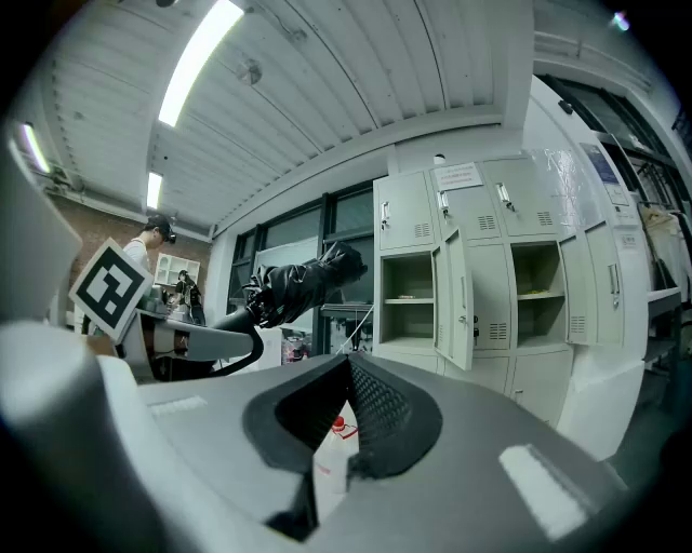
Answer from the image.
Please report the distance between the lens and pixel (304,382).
Around 0.068 m
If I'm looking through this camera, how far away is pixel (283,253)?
Around 2.346 m
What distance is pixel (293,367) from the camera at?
Around 0.085 m
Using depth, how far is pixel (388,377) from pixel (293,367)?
Around 0.054 m
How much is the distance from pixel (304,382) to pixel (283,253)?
Around 2.491 m
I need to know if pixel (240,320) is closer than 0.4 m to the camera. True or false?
True
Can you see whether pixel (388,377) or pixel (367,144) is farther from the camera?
Pixel (367,144)
